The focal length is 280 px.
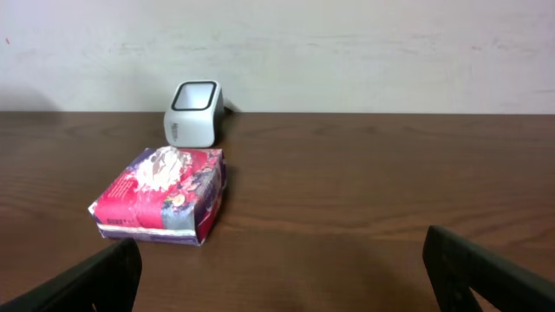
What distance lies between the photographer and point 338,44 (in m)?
0.536

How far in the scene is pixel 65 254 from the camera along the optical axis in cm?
30.9

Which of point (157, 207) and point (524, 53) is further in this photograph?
point (524, 53)

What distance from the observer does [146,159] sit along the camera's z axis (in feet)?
1.141

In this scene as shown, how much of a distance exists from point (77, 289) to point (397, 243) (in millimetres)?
302

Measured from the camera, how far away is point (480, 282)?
69 millimetres

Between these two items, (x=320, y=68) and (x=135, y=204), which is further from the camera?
(x=320, y=68)

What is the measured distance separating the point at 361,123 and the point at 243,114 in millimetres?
249

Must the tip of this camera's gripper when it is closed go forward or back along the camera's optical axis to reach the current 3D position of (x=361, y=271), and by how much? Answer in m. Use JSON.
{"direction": "forward", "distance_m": 0.179}

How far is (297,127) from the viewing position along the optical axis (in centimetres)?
55.1

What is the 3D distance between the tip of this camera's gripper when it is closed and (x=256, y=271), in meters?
0.203

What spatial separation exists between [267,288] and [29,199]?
14.59 inches

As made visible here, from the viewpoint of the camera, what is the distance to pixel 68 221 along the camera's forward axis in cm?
35.4

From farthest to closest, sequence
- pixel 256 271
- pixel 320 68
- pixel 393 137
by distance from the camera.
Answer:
pixel 320 68
pixel 393 137
pixel 256 271

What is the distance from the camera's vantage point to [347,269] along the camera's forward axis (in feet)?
0.908

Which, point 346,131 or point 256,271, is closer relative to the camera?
point 256,271

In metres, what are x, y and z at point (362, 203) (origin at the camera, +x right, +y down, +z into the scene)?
(0.111, 0.062, 0.358)

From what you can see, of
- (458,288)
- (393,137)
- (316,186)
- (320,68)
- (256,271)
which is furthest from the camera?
(320,68)

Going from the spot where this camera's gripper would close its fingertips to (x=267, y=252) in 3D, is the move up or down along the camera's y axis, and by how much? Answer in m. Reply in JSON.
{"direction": "down", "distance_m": 0.069}

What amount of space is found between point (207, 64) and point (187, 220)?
15.58 inches

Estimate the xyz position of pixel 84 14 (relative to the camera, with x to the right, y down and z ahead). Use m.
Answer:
(-0.384, -0.284, 0.562)

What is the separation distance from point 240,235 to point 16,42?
68.9 cm

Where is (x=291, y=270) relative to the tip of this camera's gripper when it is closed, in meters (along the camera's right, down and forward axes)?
(0.017, 0.080, 0.184)

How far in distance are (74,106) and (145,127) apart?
24.7 centimetres

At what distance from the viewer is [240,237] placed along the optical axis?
320 mm

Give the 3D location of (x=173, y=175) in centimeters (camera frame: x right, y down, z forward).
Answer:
(-11.5, 2.4, 32.1)

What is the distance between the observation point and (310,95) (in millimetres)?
595
